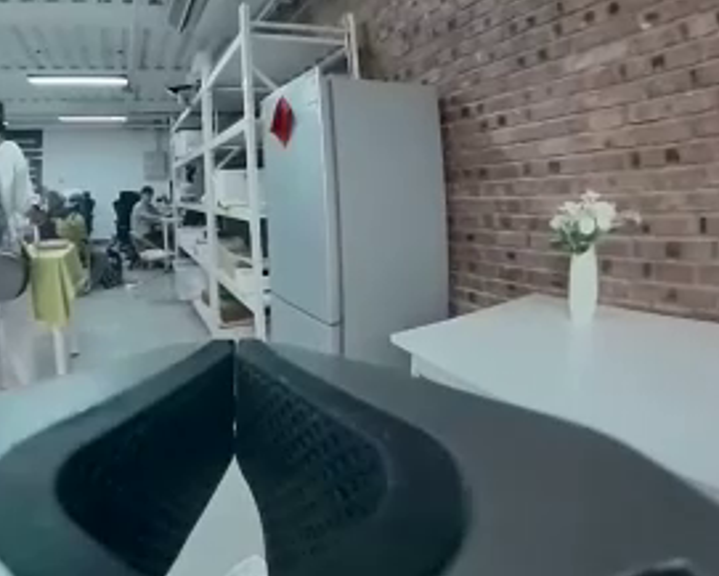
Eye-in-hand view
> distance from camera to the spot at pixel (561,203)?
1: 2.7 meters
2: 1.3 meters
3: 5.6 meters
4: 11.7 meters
2
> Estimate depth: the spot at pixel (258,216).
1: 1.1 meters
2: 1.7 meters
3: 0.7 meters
2
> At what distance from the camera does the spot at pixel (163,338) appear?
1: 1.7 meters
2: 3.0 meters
2
